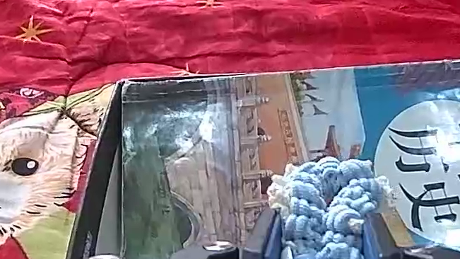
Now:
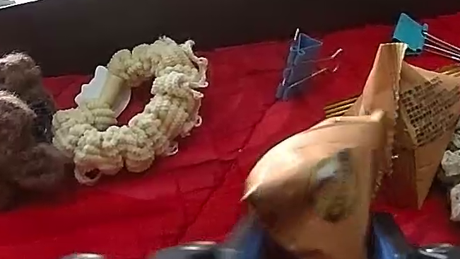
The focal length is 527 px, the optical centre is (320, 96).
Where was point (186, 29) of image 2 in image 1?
out of view
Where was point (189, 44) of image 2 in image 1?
out of view
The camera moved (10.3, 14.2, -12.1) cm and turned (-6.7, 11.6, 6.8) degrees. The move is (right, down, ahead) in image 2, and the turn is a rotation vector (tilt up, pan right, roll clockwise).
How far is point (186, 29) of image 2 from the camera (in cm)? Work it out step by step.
Same point in image 1: out of view, so can't triangulate
Estimated depth ≈ 23.3 cm
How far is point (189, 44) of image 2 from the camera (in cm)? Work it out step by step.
Same point in image 1: out of view, so can't triangulate
Estimated depth ≈ 20.3 cm
